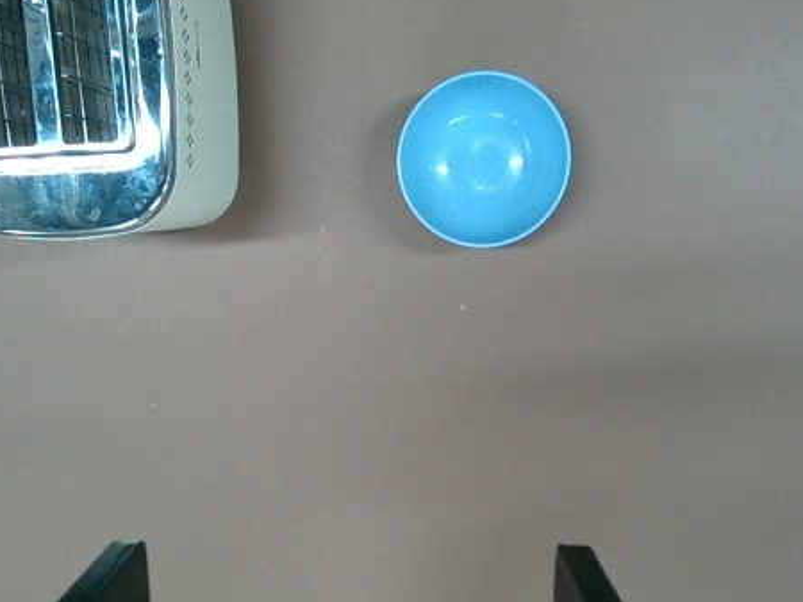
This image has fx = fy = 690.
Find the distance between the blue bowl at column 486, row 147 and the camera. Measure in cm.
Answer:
I'd say 56.5 cm.
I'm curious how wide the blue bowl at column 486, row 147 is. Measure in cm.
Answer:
Probably around 13.7 cm.
